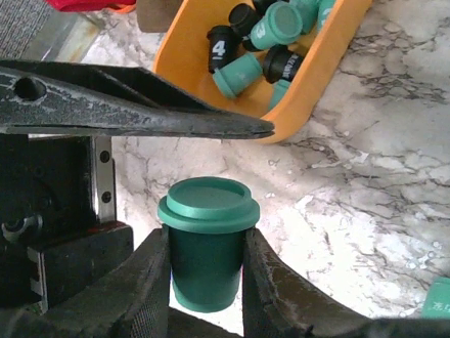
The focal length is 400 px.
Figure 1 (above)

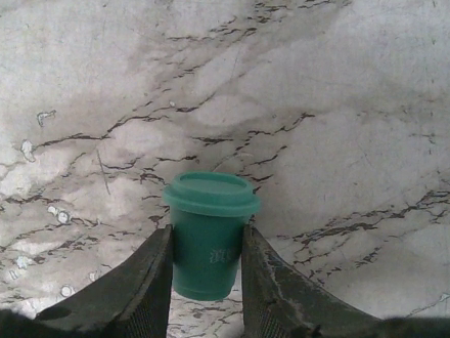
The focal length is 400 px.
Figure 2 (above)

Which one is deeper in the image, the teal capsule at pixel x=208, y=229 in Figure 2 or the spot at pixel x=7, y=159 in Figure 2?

The spot at pixel x=7, y=159 in Figure 2.

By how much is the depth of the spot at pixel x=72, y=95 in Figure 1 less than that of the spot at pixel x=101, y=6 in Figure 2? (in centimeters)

5.2cm.

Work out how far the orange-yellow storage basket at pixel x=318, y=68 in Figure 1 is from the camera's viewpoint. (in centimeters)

~32.4cm.

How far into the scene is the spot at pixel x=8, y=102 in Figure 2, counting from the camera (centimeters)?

~17.3cm.

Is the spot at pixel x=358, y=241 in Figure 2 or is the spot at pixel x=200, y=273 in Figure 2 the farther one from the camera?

The spot at pixel x=358, y=241 in Figure 2.

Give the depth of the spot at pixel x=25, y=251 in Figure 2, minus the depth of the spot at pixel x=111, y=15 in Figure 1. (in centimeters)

-41.1cm.

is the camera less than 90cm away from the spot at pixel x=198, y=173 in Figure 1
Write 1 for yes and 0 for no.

1

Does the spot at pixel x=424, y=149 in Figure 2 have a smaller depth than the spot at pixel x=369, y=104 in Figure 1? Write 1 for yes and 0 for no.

1

